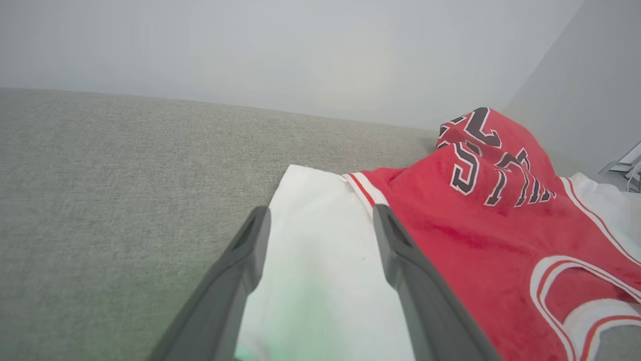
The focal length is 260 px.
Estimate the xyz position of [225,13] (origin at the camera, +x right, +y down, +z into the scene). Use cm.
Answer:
(-13.3, -23.4, 35.2)

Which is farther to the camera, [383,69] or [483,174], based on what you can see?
[383,69]

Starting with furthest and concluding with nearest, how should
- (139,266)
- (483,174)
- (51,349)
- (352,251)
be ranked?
(483,174)
(352,251)
(139,266)
(51,349)

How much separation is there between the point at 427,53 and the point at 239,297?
20.58 inches

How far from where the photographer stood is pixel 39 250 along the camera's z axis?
0.132m

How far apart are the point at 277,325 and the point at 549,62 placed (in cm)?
83.1

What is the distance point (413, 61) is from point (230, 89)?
0.333 m

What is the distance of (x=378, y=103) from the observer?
20.32 inches

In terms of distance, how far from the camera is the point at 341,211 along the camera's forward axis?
0.646ft

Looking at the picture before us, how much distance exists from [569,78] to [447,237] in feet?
2.555

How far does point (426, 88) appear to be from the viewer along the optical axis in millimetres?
518

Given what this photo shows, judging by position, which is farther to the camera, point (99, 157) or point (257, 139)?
point (257, 139)

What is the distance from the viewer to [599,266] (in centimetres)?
21.8

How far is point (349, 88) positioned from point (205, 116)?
0.298 m

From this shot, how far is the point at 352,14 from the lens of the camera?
1.277 feet

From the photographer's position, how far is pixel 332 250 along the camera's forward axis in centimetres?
17.2

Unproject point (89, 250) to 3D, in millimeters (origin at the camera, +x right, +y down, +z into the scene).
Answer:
(-124, 37, 138)

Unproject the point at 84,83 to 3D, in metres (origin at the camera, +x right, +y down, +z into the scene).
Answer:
(-0.346, -0.143, 0.369)

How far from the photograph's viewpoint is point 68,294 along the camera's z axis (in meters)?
0.122

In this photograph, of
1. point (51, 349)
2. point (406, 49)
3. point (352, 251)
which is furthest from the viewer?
point (406, 49)

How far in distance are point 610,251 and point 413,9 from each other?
0.408 metres

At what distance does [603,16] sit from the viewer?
0.534 meters

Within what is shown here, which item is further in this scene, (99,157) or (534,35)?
(534,35)
